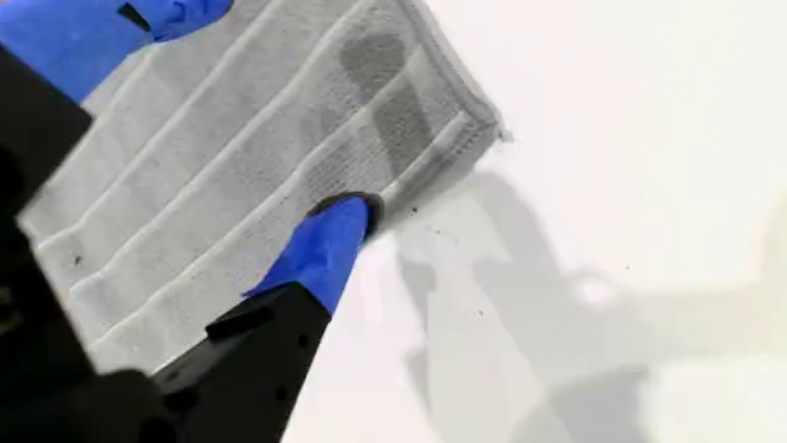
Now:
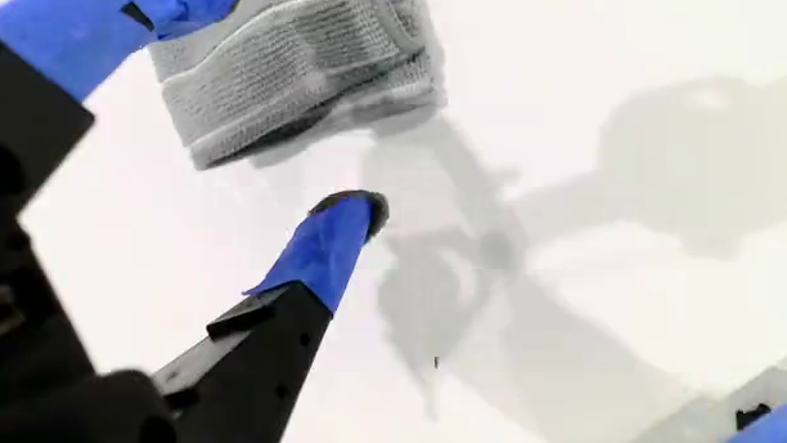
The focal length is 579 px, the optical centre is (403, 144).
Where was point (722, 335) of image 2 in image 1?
out of view
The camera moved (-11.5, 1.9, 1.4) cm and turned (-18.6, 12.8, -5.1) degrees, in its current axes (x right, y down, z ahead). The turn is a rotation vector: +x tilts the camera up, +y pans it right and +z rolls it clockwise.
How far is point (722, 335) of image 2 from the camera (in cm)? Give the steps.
Same point in image 1: out of view, so can't triangulate
Depth ≈ 16.4 cm
